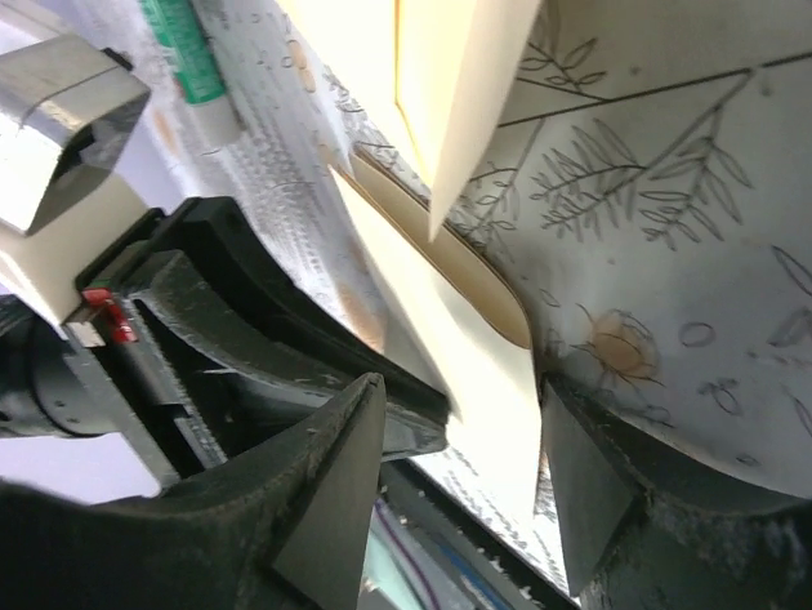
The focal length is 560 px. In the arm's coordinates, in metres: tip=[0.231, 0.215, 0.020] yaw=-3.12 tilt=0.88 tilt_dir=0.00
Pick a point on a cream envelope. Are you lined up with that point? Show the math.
Cream envelope: at (451, 298)
Going straight down, the gripper lands at: (509, 351)
Offset right in the picture ≈ -0.026 m
Offset up in the picture ≈ 0.000 m
Picture right, in the arm's axes = (cos(yaw), sin(yaw)) = (cos(-3.12), sin(-3.12)) = (-1.000, -0.022)
Picture up, in the arm's axes = (-sin(yaw), cos(yaw)) = (0.022, -1.000)
Move = offset right × picture right + offset up × picture up = -0.026 × (-1.000, -0.022) + 0.000 × (0.022, -1.000) = (0.026, 0.001) m
Target = tip + move = (0.231, 0.215) + (0.026, 0.001) = (0.257, 0.216) m
Length of the move = √(0.026² + 0.001²) = 0.026 m
Lined up (within 0.02 m)? 0.026 ≥ 0.02, so no
